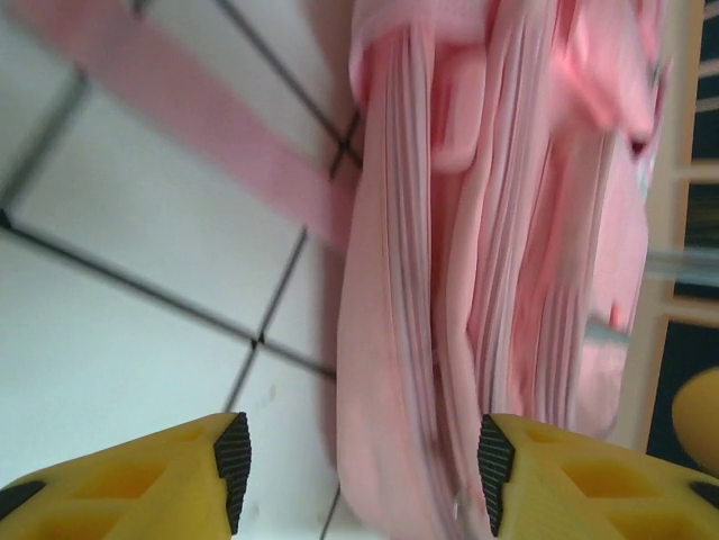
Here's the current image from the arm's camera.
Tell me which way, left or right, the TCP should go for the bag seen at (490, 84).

Right.

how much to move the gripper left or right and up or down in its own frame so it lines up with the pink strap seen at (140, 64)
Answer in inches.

2.7 in left, then 2.7 in up.

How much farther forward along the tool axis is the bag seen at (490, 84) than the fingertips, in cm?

9.7 cm.

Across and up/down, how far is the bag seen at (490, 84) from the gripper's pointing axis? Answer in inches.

1.7 in right, then 2.5 in up.

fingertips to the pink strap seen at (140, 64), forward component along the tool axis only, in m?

0.080 m.

